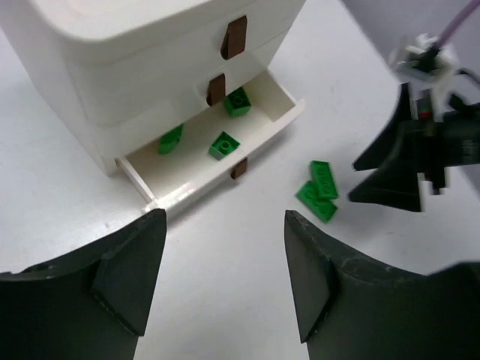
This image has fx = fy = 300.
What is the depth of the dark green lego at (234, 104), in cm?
46.2
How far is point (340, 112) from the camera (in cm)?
52.8
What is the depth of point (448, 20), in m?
0.540
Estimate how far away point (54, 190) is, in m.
0.361
